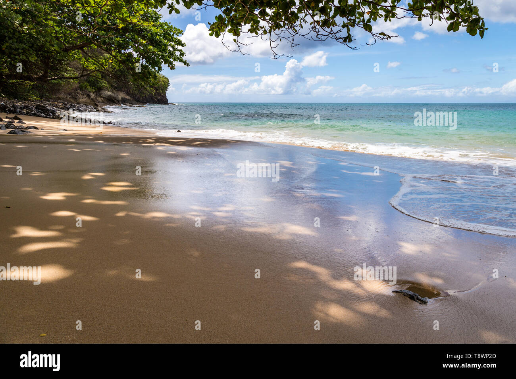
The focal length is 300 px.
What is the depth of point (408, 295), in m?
2.512
